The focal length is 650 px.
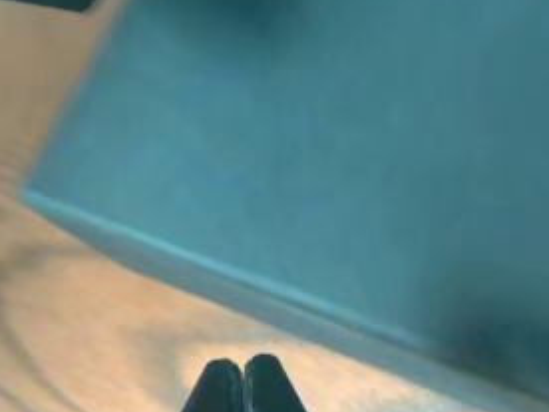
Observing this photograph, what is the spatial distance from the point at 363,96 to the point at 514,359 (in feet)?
0.268

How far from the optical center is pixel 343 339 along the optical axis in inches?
7.89

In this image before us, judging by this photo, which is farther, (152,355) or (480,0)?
(152,355)

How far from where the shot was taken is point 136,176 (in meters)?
0.208

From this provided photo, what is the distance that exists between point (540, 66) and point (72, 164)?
15.0cm

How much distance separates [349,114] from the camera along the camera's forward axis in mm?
189

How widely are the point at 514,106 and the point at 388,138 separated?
33 mm

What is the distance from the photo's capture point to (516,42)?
0.178 metres

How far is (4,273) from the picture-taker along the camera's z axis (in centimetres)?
32.1

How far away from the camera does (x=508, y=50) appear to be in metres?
0.178

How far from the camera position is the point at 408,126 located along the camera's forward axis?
180mm

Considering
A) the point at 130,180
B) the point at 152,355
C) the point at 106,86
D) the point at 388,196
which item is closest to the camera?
the point at 388,196

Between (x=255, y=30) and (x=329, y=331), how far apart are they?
3.94 inches

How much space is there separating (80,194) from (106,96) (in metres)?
0.038

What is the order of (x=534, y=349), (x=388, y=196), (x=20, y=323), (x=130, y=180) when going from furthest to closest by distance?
(x=20, y=323) > (x=130, y=180) > (x=388, y=196) > (x=534, y=349)

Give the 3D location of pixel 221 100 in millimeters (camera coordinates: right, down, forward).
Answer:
(-17, -34, 207)

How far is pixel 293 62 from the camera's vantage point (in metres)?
0.203

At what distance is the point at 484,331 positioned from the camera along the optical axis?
15.4cm

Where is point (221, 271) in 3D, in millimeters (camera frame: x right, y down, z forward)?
(-15, 19, 185)

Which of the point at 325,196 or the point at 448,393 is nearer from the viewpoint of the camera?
the point at 325,196

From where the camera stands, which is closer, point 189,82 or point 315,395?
point 189,82

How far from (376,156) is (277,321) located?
0.082 metres

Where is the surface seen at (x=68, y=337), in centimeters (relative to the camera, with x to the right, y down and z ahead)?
(-9.4, 6.0, 29.3)
